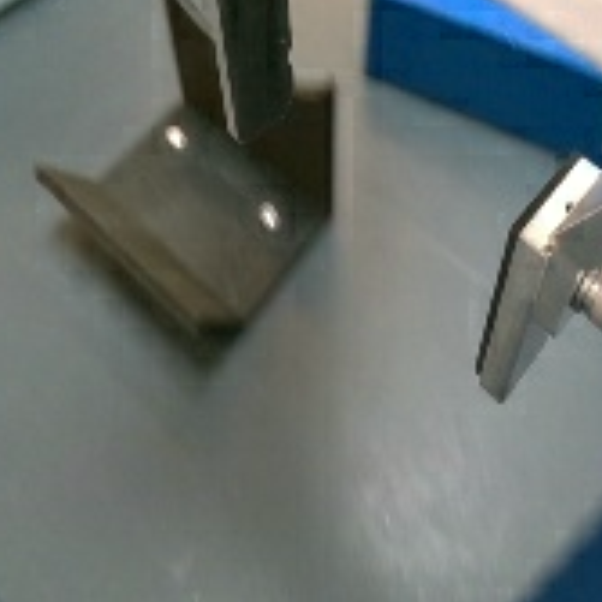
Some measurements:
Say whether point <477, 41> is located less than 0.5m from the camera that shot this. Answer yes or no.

Yes

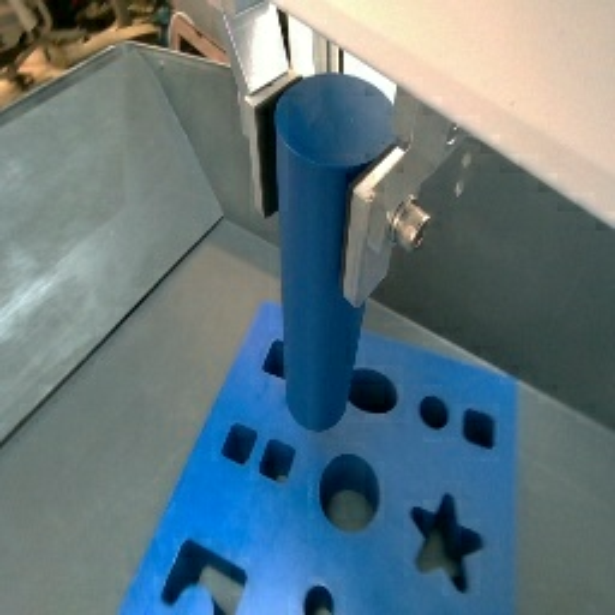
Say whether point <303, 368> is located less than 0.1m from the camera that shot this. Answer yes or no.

No

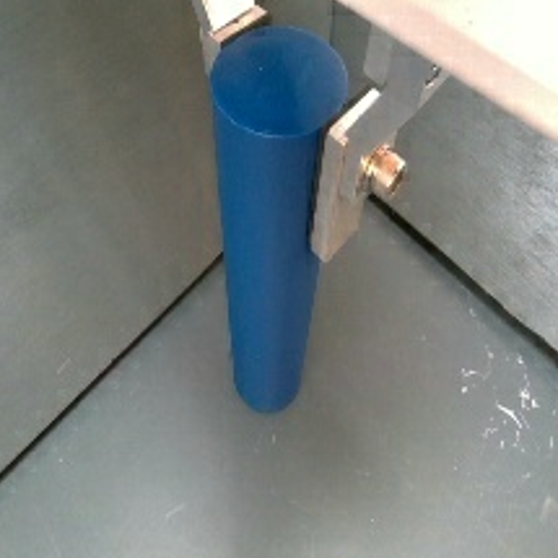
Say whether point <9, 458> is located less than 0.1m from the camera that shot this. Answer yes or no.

No

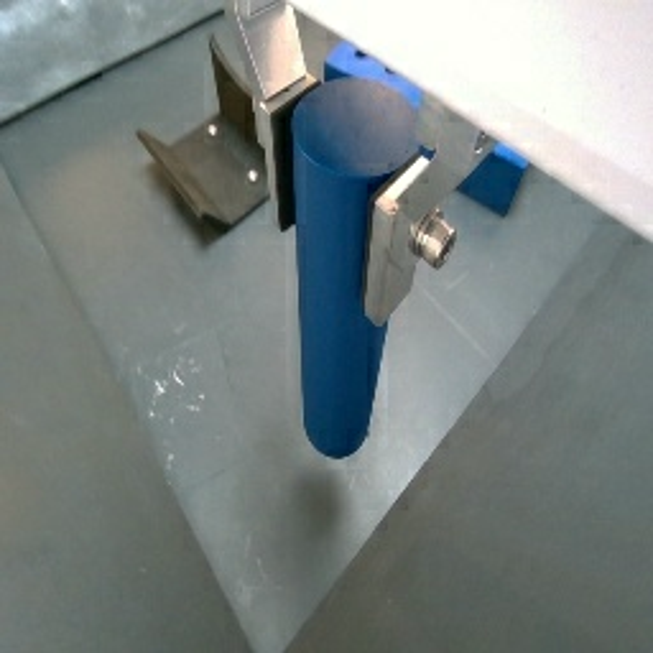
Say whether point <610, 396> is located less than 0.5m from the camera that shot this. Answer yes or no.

Yes

